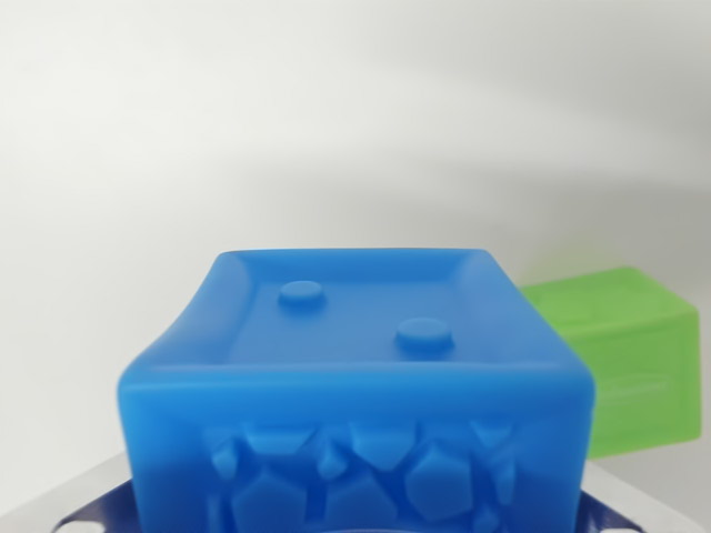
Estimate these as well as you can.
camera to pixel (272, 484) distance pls around 0.070 metres
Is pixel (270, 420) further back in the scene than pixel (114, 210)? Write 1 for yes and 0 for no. 0
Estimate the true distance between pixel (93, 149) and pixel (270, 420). around 0.205 metres
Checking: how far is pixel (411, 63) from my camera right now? around 0.223 metres
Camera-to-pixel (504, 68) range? around 0.224 metres
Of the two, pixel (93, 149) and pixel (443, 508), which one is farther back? pixel (93, 149)
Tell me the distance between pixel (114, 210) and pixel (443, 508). around 0.212 metres
